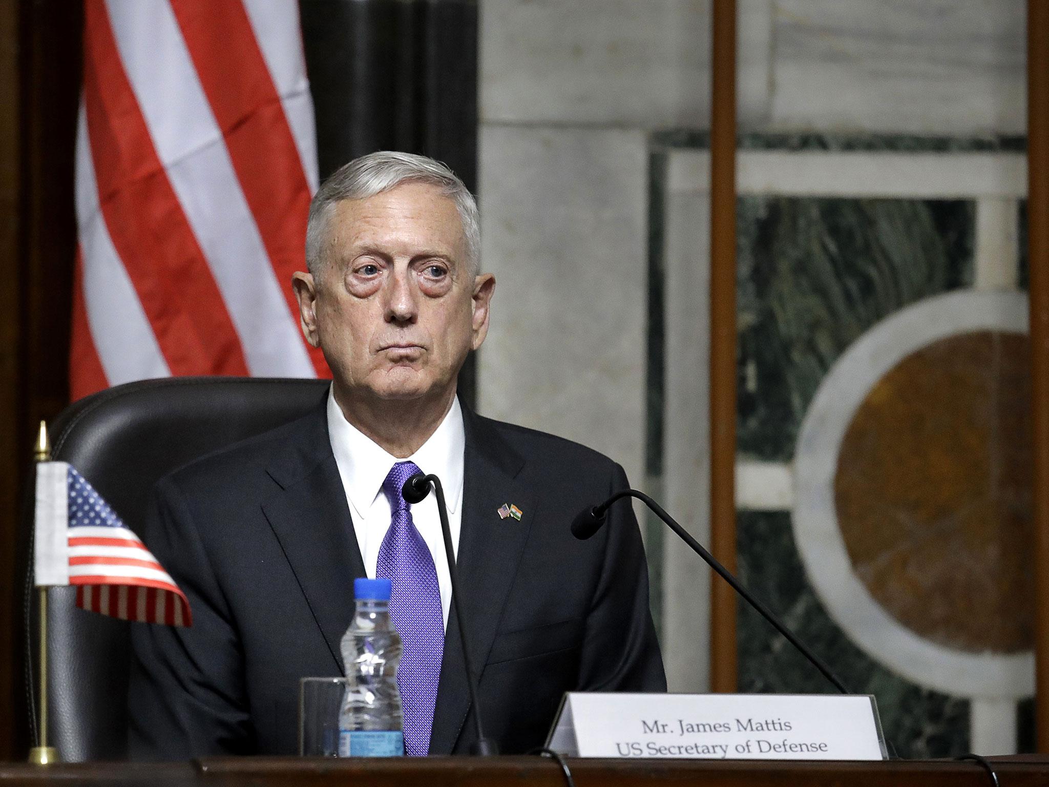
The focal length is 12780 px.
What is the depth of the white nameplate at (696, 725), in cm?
1124.4
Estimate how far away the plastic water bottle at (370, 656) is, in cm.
1134.9
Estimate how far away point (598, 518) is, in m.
11.427
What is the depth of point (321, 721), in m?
11.292
